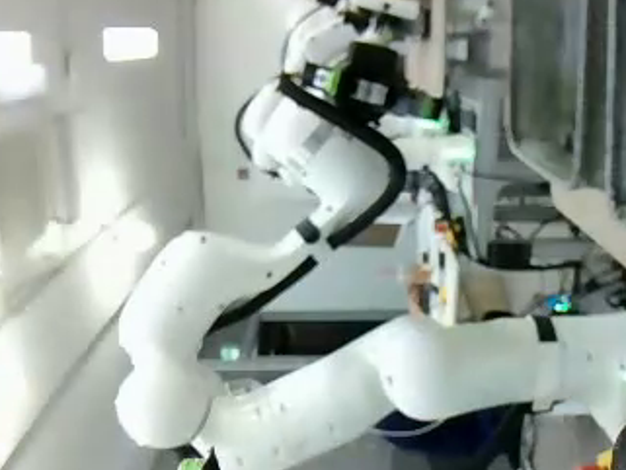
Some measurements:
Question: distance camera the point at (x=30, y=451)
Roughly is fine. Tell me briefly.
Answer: Somewhere near 2.7 meters.

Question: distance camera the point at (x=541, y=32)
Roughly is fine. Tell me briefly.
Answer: Somewhere near 0.8 meters.

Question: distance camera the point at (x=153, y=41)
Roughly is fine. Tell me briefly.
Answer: Somewhere near 4.1 meters.

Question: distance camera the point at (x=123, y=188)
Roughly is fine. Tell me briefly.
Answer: Somewhere near 3.7 meters.

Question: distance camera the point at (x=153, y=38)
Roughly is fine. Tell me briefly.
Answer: Somewhere near 4.1 meters.

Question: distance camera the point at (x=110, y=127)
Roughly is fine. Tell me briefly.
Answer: Somewhere near 3.6 meters.

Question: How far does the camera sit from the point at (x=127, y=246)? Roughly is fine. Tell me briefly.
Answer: Around 3.8 meters.

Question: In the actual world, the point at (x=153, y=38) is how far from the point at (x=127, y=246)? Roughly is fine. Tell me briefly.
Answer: ~1.2 meters

